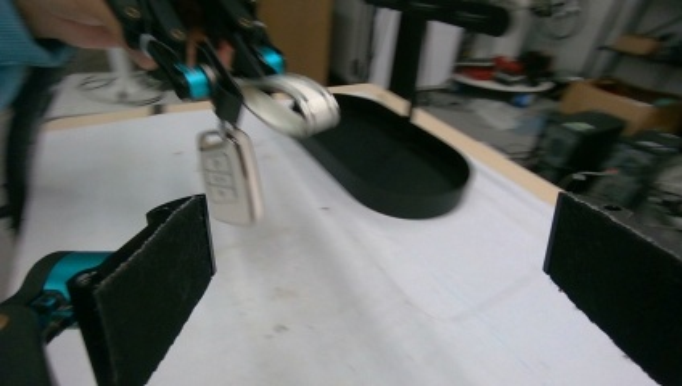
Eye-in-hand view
Query: What distance separates the fob at [229, 176] from the camera? [m] Number only.
Result: 0.223
Query: What's the z-distance of the tray at [386, 161] from the camera? [m] Number only.
Result: 0.469
Query: How much distance separates the camera from the point at [414, 301]? [m] Number only.
Result: 0.280
Query: closest to cam between the point at [512, 52] and the point at [390, 353]?
Result: point at [390, 353]
Query: How far is the point at [634, 53] from where the picture was taken? [m] Number only.
Result: 2.512
